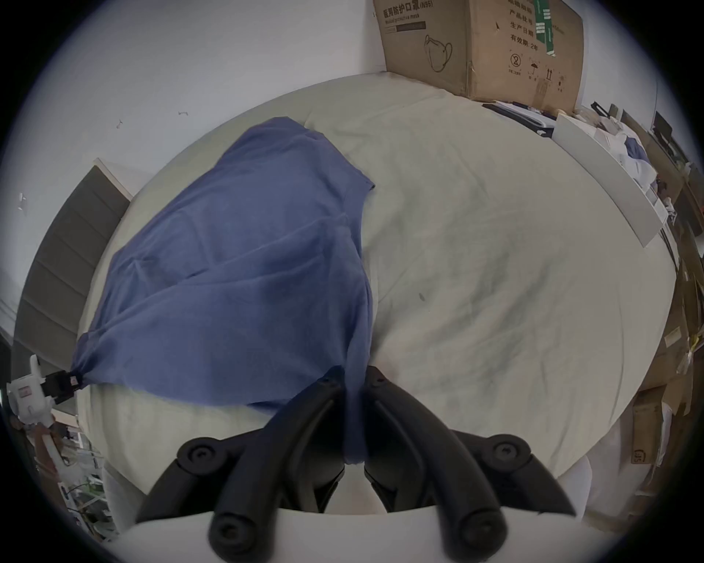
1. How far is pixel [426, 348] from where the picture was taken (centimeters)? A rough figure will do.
12 cm
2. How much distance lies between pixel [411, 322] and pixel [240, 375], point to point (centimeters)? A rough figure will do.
14 cm
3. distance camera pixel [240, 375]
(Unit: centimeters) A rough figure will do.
14 cm
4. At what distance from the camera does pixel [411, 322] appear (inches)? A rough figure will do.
5 in
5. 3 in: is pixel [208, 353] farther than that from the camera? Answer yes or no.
yes
